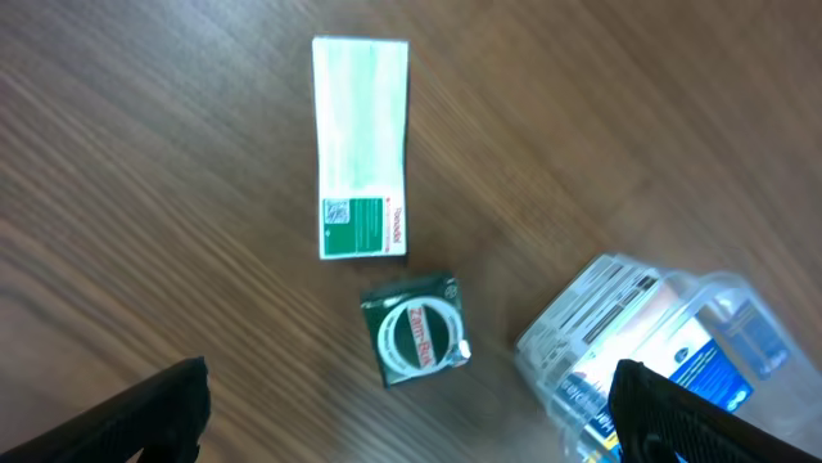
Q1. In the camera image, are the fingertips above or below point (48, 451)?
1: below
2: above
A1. 2: above

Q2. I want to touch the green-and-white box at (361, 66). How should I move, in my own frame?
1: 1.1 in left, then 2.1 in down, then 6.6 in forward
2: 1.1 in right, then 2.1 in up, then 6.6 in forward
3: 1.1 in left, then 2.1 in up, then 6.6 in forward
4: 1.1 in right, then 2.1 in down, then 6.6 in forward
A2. 3: 1.1 in left, then 2.1 in up, then 6.6 in forward

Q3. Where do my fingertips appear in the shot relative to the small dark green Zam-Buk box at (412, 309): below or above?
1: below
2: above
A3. 1: below

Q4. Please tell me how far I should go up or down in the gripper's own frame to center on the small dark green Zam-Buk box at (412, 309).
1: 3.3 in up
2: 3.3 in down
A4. 2: 3.3 in down

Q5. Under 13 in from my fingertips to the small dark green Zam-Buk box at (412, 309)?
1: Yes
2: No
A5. 1: Yes

